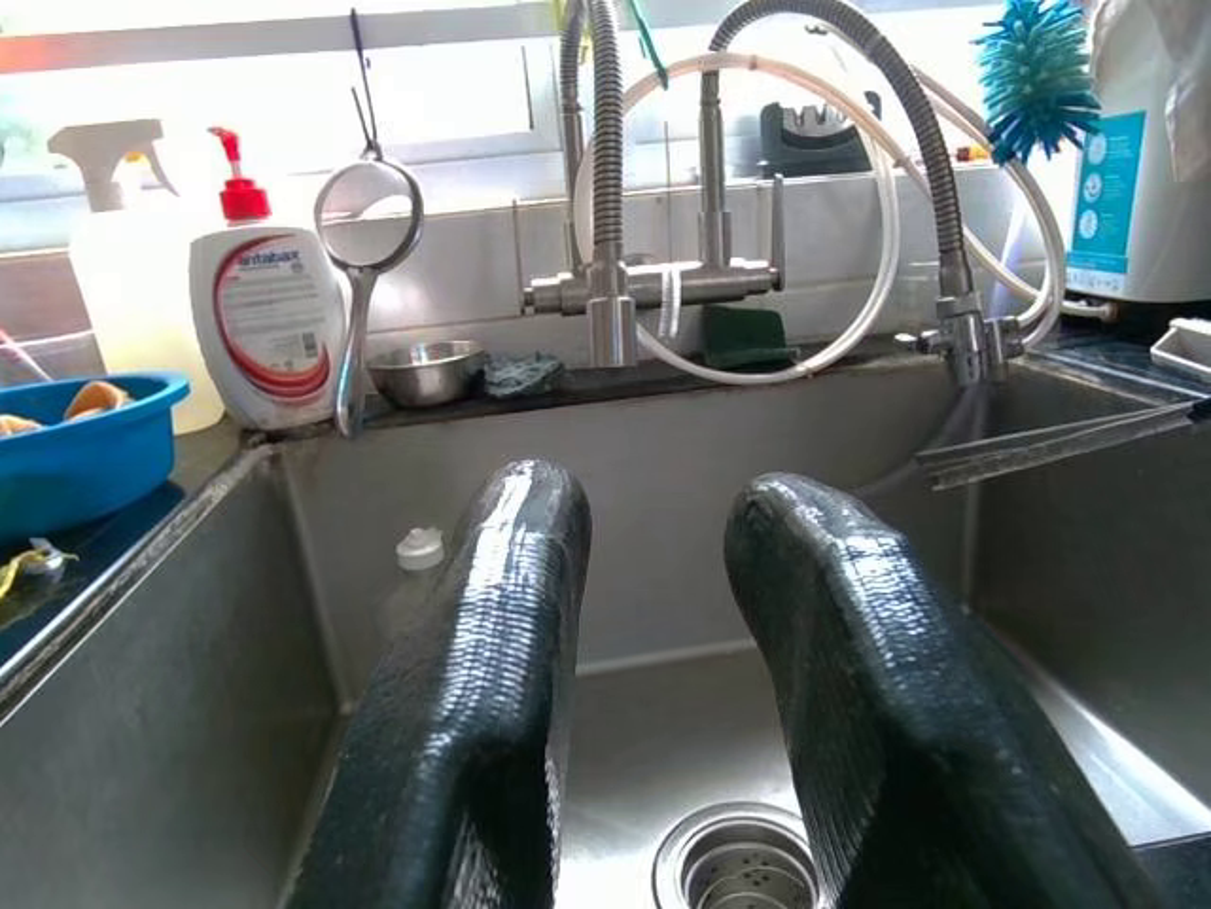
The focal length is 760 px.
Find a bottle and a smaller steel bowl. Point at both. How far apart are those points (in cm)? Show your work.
Bottle: at (262, 279), depth ≈ 47.8 cm
Smaller steel bowl: at (422, 374), depth ≈ 51.2 cm
Gap in the image plane ≈ 11.0 cm
Depth gap = 51.2 - 47.8 = 3.4 cm
Distance = sqrt(gap in the image plane^2 + depth gap^2) = sqrt(11.0^2 + 3.4^2) = 11.5 cm
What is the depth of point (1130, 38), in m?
0.47
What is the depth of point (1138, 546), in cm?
44.0
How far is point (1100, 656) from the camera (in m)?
0.48
